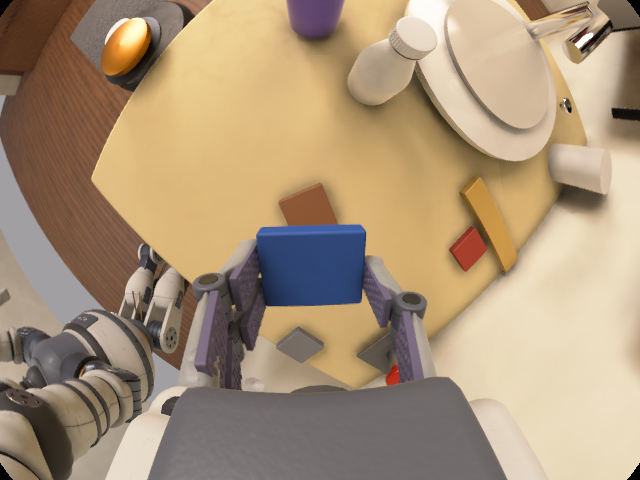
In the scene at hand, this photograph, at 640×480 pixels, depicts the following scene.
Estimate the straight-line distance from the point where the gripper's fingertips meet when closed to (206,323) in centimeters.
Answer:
7.3

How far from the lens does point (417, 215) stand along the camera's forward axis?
317 millimetres

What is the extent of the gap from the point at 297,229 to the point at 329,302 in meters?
0.05

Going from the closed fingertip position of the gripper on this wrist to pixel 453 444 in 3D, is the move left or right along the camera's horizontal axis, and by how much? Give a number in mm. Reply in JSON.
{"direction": "right", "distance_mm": 15}

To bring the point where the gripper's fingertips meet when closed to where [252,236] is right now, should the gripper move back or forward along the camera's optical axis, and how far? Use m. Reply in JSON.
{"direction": "forward", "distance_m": 0.186}

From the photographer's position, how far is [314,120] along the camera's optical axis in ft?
0.88

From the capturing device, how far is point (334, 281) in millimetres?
134

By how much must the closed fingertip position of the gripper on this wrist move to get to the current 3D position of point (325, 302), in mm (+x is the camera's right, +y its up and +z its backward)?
(7, -13, -8)

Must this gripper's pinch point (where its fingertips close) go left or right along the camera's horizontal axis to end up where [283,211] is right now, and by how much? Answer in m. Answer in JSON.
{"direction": "left", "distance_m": 0.042}

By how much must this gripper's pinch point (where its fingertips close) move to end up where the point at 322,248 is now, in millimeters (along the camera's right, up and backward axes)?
(5, 20, 4)

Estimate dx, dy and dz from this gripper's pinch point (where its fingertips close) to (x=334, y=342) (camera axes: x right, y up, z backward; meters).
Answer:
(0.030, -0.157, -0.259)

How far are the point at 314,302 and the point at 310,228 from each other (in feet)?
0.15

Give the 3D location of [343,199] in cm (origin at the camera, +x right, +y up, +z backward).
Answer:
(3.1, 5.3, -30.5)

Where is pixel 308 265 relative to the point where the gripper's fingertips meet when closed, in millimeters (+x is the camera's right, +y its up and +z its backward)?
(-2, 11, 1)

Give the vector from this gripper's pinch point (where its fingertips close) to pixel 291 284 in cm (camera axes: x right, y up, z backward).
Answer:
(-1.2, -0.1, -0.3)

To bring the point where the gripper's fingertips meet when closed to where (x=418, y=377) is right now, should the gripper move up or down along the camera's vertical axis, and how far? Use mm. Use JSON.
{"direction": "down", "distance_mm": 16}

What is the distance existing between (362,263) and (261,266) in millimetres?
57

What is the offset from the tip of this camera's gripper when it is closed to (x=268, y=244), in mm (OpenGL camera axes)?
(-24, 23, 6)

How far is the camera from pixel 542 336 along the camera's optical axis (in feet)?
0.72

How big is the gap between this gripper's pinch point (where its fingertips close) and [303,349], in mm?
295
